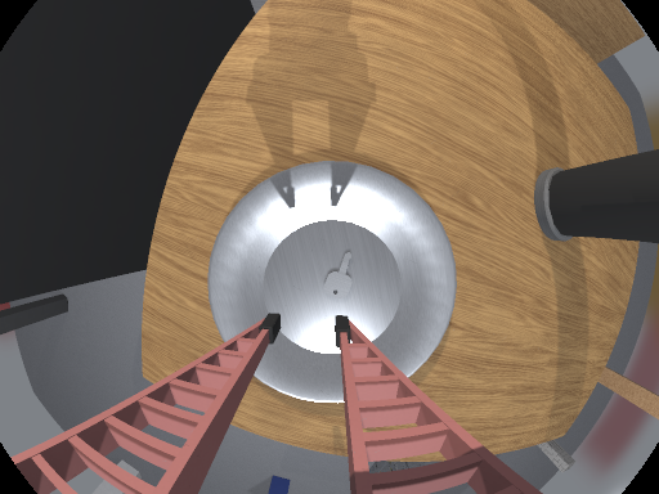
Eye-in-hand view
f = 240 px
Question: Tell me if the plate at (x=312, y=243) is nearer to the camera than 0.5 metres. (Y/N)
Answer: Y.

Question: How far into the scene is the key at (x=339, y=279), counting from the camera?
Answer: Roughly 20.1 centimetres.

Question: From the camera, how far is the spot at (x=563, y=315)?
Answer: Roughly 21.0 centimetres.

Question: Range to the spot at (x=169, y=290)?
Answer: Roughly 21.2 centimetres.

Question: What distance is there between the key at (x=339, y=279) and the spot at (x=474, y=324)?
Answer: Roughly 15.5 centimetres.

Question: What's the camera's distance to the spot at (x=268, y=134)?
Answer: Roughly 20.1 centimetres.

